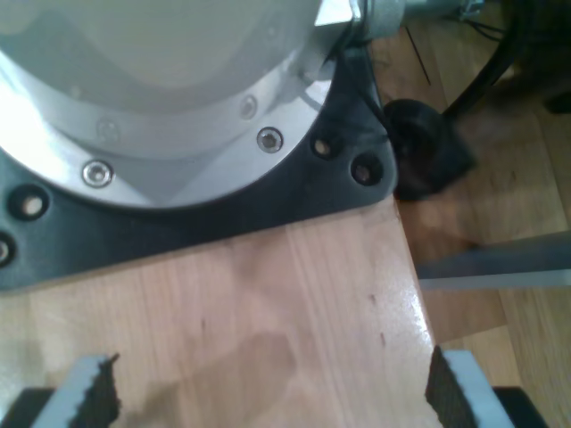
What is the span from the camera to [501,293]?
1.00 m

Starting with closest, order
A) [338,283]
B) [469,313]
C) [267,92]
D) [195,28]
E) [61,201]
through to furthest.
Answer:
[195,28], [267,92], [61,201], [338,283], [469,313]

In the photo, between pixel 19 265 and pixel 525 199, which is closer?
pixel 19 265

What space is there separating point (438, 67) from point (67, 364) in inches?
40.11

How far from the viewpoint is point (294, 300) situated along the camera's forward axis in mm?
190

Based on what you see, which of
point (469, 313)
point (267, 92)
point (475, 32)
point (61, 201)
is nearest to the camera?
point (267, 92)

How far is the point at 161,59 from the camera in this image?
0.08 meters

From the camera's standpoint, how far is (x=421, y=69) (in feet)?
3.46

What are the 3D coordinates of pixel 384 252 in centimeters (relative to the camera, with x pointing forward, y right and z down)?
(19.9, 3.6, 1.3)

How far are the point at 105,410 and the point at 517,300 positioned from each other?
1010 millimetres

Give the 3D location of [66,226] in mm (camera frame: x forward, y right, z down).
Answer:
(157, -63, 2)

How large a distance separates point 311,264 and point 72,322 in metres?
0.08

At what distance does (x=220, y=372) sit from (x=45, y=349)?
0.182ft

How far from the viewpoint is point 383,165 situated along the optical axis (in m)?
0.20

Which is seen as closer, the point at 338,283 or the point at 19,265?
the point at 19,265

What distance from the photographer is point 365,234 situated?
198 mm

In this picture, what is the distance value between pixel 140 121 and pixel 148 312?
0.10 metres

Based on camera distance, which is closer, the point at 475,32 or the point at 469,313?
the point at 469,313

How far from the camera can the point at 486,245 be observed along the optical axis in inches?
39.89

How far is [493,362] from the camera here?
985mm

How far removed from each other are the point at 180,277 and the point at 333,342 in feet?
0.19

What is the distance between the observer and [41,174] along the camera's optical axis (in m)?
0.16

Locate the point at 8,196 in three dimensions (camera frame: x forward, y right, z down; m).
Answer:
(0.158, -0.080, -0.006)
